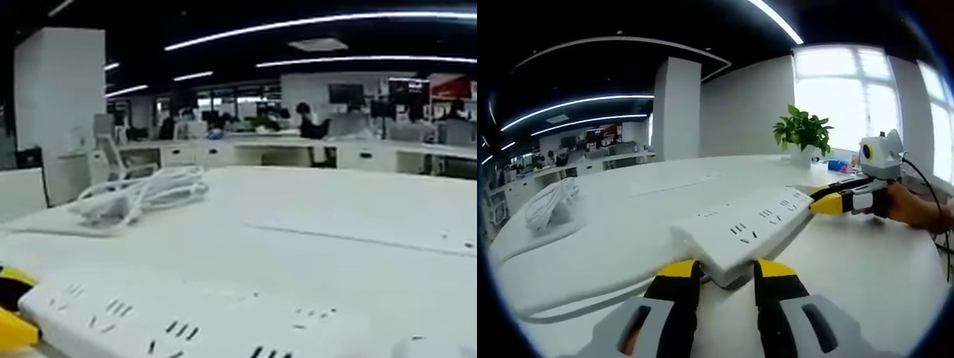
Please report the distance between the lens and the power strip at pixel <200, 344>. A rough figure will do. -> I'd say 14 cm.
Which is the far one, the spot at <205, 292> or the spot at <263, 107>? -> It's the spot at <263, 107>.
Could you estimate how far the spot at <216, 237> is from the camera? A rough figure will do. -> Its depth is about 39 cm.
Can you see whether the spot at <283, 296> or the spot at <60, 88> is farther from the camera? -> The spot at <60, 88> is more distant.
Now determine: the spot at <425, 247> or the spot at <475, 306>, which is farther from the camera? -> I think the spot at <425, 247>.
